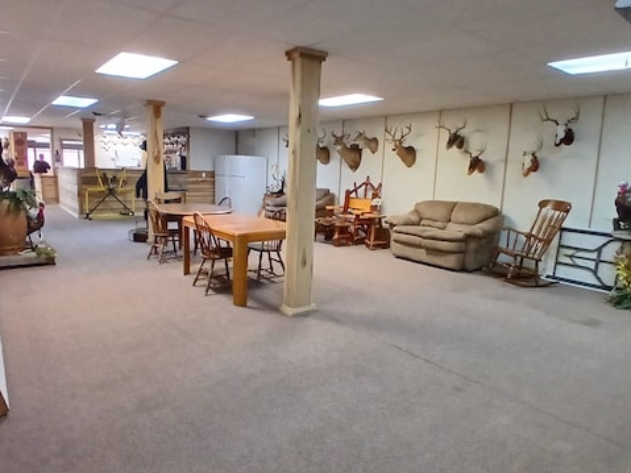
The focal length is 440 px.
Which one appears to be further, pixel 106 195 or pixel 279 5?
pixel 106 195

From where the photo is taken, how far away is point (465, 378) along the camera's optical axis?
2.94 metres

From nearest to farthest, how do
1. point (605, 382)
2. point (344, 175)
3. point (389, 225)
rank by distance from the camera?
point (605, 382) < point (389, 225) < point (344, 175)

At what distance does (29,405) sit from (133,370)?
0.60 m

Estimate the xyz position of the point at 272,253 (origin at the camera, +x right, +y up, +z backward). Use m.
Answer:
(-0.66, -0.25, -6.56)

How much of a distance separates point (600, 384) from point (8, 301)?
4.95 m

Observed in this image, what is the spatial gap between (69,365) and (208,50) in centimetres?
269

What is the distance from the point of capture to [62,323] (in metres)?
3.60

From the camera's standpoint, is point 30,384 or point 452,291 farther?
point 452,291

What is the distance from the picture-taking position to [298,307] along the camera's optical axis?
407 centimetres

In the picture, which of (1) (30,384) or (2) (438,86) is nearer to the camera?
(1) (30,384)

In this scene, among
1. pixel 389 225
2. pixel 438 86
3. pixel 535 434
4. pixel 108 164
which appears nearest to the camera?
pixel 535 434

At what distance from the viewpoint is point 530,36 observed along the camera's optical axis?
3130 mm

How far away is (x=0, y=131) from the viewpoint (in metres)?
14.5

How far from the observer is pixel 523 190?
6.23m

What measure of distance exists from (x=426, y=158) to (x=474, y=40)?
166 inches

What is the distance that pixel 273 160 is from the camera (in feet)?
35.2

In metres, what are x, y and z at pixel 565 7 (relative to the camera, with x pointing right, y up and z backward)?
(1.47, 1.35, -2.59)

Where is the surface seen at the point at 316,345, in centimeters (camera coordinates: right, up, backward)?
(1, -84, -338)

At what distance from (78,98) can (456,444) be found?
272 inches

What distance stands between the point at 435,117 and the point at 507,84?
7.55ft

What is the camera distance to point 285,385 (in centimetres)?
276

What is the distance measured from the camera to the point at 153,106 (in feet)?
21.9
